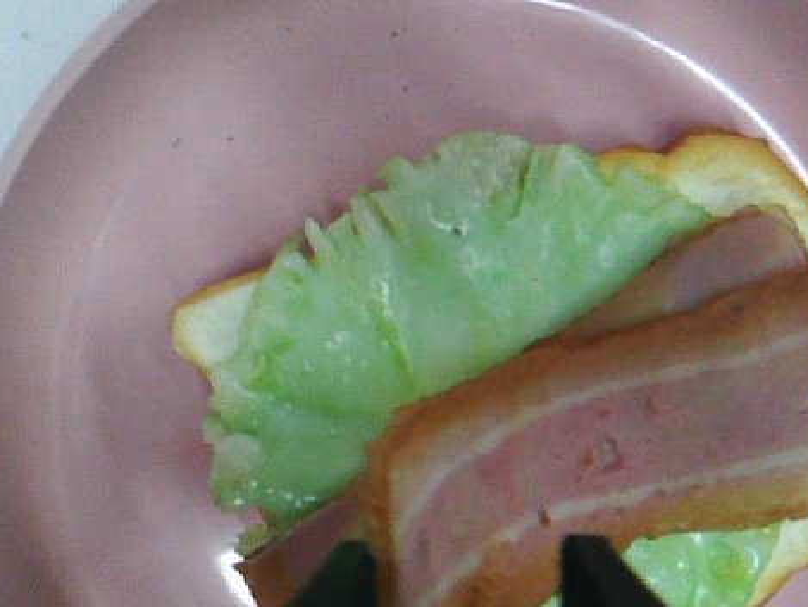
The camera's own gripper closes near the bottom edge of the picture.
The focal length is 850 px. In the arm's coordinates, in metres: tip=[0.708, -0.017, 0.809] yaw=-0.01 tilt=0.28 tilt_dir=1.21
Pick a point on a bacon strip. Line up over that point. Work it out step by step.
Bacon strip: pixel (746, 409)
Spot straight below the gripper: (464, 600)
Error right in the picture ≈ 0.061 m
Error up in the picture ≈ 0.022 m
Picture right, in the arm's axes = (cos(yaw), sin(yaw)) = (cos(-0.01), sin(-0.01)) = (1.000, -0.010)
Picture up, in the arm's axes = (-sin(yaw), cos(yaw)) = (0.010, 1.000)
Move = error right × picture right + error up × picture up = 0.061 × (1.000, -0.010) + 0.022 × (0.010, 1.000) = (0.061, 0.021) m
Target = tip + move = (0.708, -0.017) + (0.061, 0.021) = (0.769, 0.004) m
Length of the move = √(0.061² + 0.021²) = 0.065 m
Lined up to begin with (within 0.02 m)? 0.065 ≥ 0.02, so no
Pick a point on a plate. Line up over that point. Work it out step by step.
Plate: pixel (205, 125)
Spot straight below the gripper: (464, 600)
Error right in the picture ≈ -0.047 m
Error up in the picture ≈ 0.078 m
Picture right, in the arm's axes = (cos(yaw), sin(yaw)) = (cos(-0.01), sin(-0.01)) = (1.000, -0.010)
Picture up, in the arm's axes = (-sin(yaw), cos(yaw)) = (0.010, 1.000)
Move = error right × picture right + error up × picture up = -0.047 × (1.000, -0.010) + 0.078 × (0.010, 1.000) = (-0.046, 0.078) m
Target = tip + move = (0.708, -0.017) + (-0.046, 0.078) = (0.662, 0.061) m
Length of the move = √((-0.046)² + 0.078²) = 0.091 m
Lined up to begin with (within 0.02 m)? 0.091 ≥ 0.02, so no
